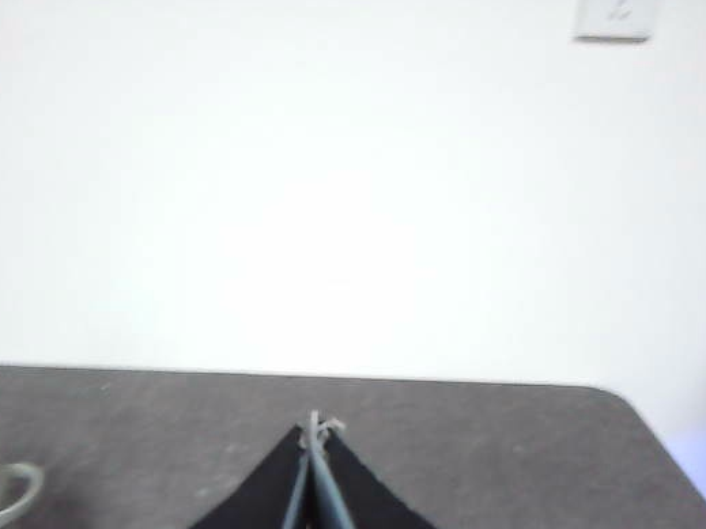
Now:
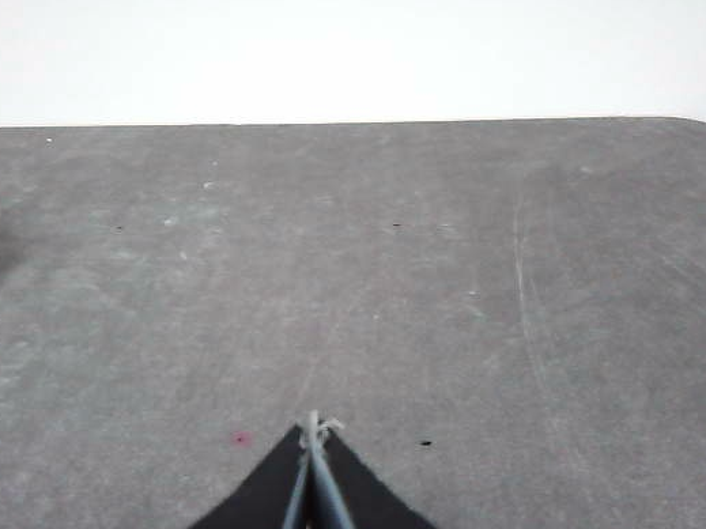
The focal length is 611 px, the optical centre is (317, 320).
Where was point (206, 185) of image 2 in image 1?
[233, 449]
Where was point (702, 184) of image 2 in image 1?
[606, 469]
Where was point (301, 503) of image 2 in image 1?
on the gripper
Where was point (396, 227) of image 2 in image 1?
hidden
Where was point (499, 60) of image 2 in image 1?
[459, 340]
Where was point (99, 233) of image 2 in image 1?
[155, 503]
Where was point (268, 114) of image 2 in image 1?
[280, 366]
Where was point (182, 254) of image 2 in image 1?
out of view
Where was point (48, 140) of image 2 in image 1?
[107, 387]
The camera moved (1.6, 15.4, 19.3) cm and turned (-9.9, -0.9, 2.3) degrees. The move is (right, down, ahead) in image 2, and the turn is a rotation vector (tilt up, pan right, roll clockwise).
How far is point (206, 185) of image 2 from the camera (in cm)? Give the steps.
In image 1: (233, 449)
Lens distortion: small
With the camera's turn undone = (233, 449) rotated by (9.9, 0.9, -2.3) degrees = (247, 344)
Parallax in y = 344 − 185 = 159 px
Pixels from centre = 344 − 320 = 24 px
Depth = (focal length × move down − pixels from centre × move ahead) / parallax = (611 × 15.4 − 24 × 19.3) / 159 = (9409.4 − 463.2) / 159 = 8946.2 / 159 = 56.3 cm
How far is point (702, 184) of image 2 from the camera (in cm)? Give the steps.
In image 1: (606, 469)
Lens distortion: small
With the camera's turn undone = (606, 469) rotated by (9.9, 0.9, -2.3) degrees = (614, 350)
Parallax in y = 350 − 184 = 166 px
Pixels from centre = 350 − 320 = 30 px
Depth = (focal length × move down − pixels from centre × move ahead) / parallax = (611 × 15.4 − 30 × 19.3) / 166 = (9409.4 − 579) / 166 = 8830.4 / 166 = 53.2 cm
